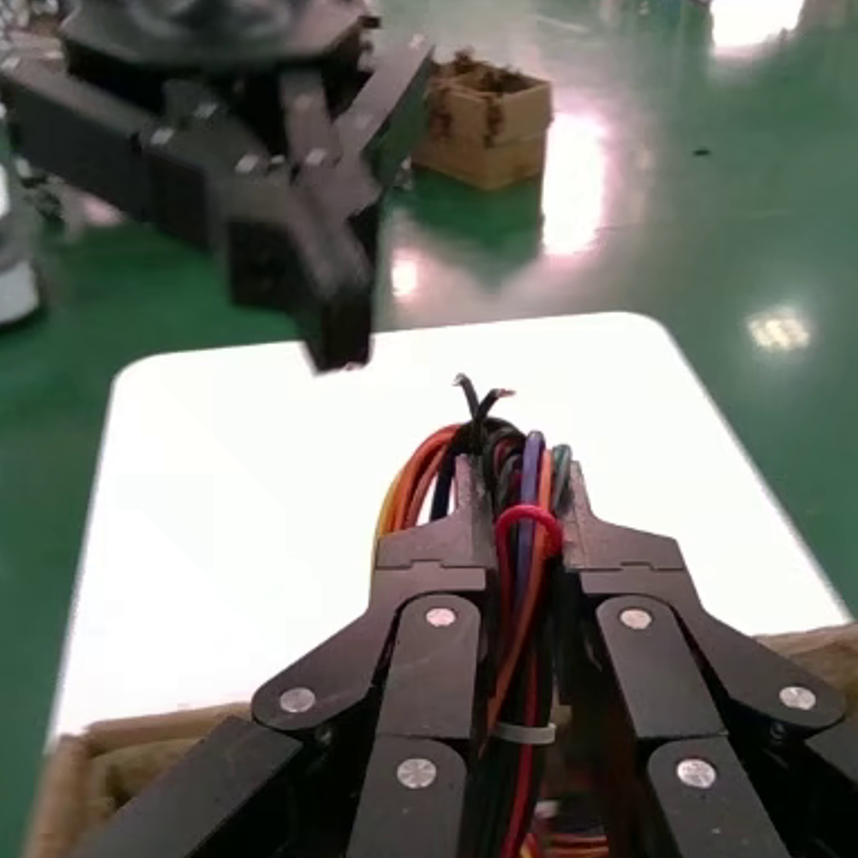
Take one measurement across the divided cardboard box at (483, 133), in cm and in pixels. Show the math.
Actual size ≈ 34.1 cm
Edges: (466, 181), (506, 71)
Size in the image = √((506 - 466)² + (181 - 71)²) = 117 px
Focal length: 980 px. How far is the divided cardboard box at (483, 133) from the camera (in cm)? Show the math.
Distance from the camera = focal length · actual size / size in the image = 980 · 34.1 / 117 = 285.6 cm
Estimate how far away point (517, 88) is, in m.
2.96
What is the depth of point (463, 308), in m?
2.53
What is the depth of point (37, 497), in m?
1.99
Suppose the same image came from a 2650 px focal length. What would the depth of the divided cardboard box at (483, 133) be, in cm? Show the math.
Distance from the camera = focal length · actual size / size in the image = 2650 · 34.1 / 117 = 772.4 cm
